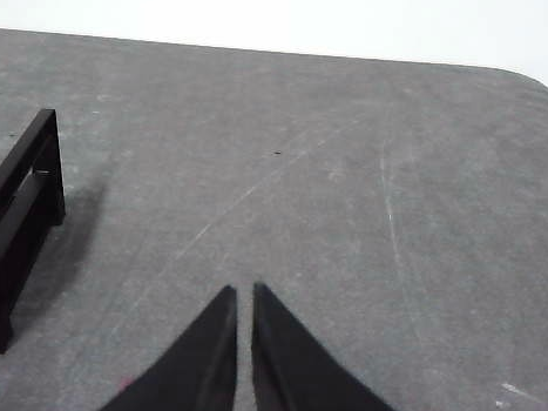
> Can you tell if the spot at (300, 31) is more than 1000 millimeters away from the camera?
no
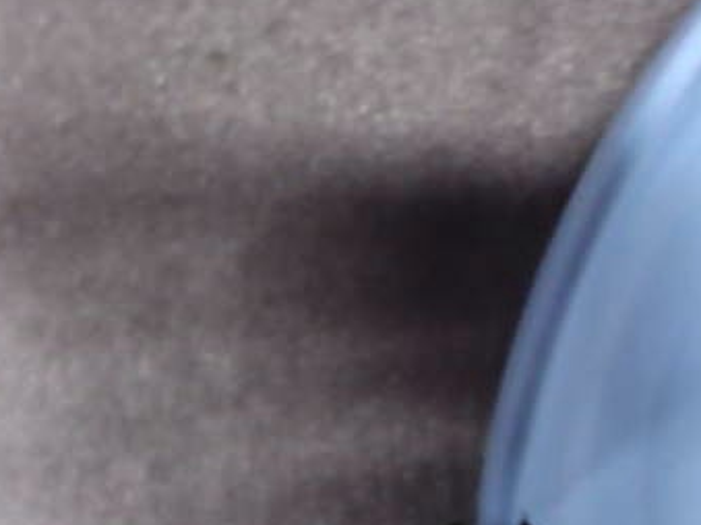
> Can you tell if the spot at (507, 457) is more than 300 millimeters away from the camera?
no
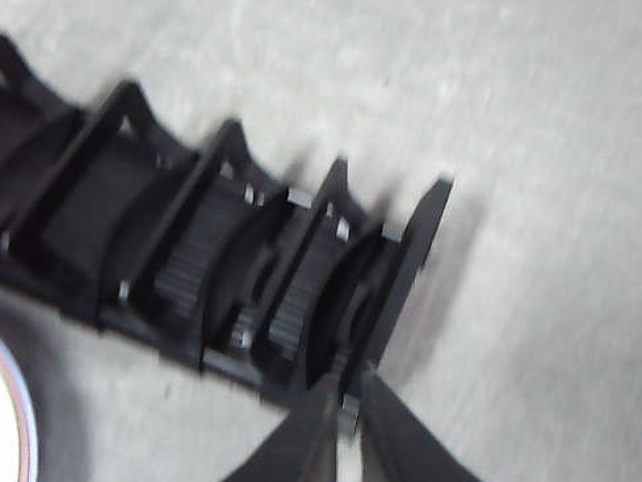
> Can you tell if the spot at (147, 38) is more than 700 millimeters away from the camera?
no
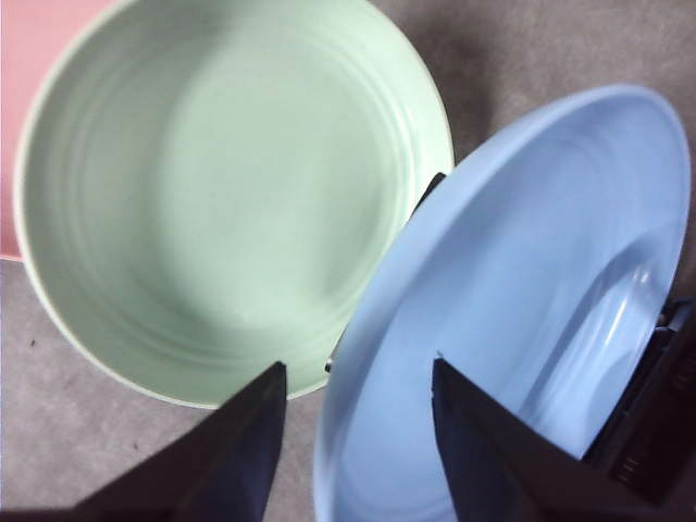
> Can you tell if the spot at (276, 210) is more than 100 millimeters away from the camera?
yes
